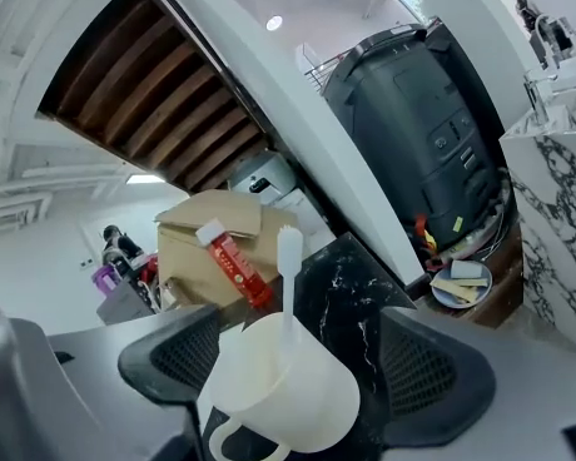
Query: Depth reading at the spot at [445, 169] in m?
Result: Roughly 0.57 meters.
Query: Tell me by how much the spot at [153, 169] is farther from the camera than the spot at [224, 79]. Answer in m.
Result: Roughly 0.38 meters.
Query: Which one is farther, camera-wise: the spot at [451, 290] or the spot at [232, 152]?
Result: The spot at [232, 152].
Query: Depth reading at the spot at [457, 130] in m?
Result: Roughly 0.54 meters.
